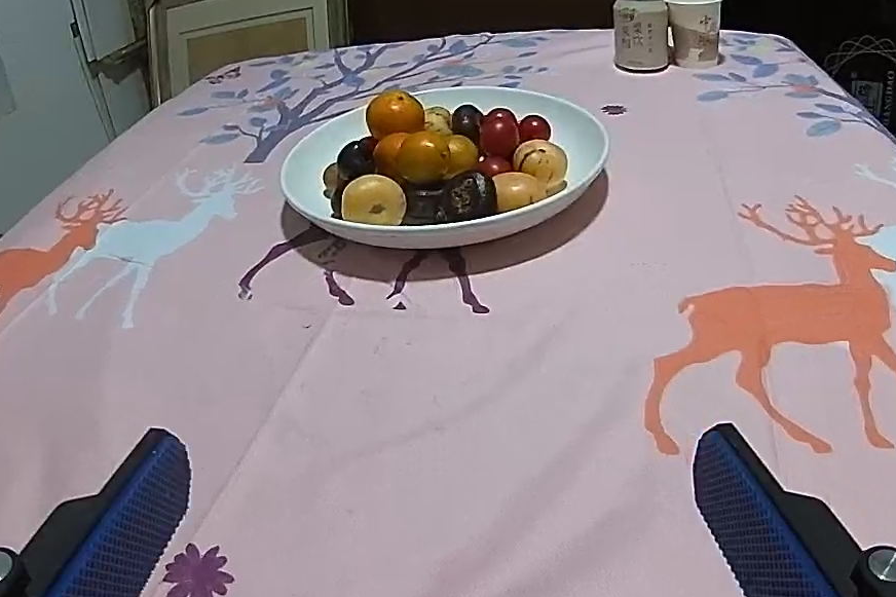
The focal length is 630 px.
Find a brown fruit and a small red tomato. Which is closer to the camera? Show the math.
Brown fruit: pixel (374, 197), depth: about 41.5 cm
Small red tomato: pixel (499, 132), depth: about 46.0 cm
Comparison: 41.5 < 46.0
Answer: brown fruit
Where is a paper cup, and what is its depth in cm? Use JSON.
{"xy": [694, 11], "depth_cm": 64.6}
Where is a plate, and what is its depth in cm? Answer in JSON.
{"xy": [580, 132], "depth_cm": 50.8}
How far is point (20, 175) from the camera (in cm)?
135.3
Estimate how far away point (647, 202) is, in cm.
44.8
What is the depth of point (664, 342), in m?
0.324
